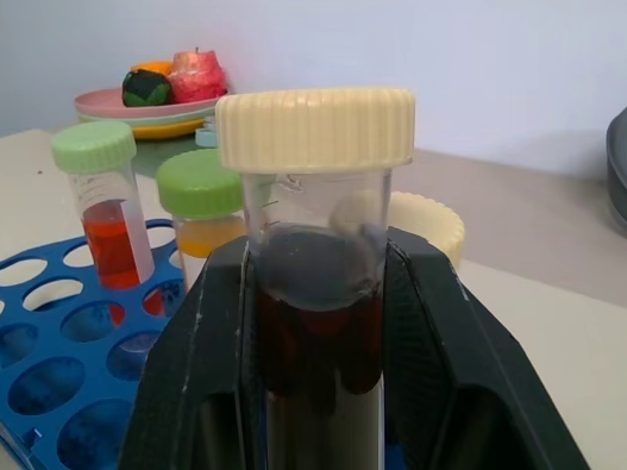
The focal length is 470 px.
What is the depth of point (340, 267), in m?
0.073
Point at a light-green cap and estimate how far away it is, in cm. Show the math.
Location: (91, 148)
Endpoints: (53, 155), (133, 139)
Apparent span = √((133 - 53)² + (155 - 139)²) = 82 px
Physical span ≈ 3.2 cm
Distance = focal length · physical span / apparent span = 470 · 3.2 / 82 = 18.3 cm
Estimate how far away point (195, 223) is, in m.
0.156
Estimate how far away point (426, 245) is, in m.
0.080
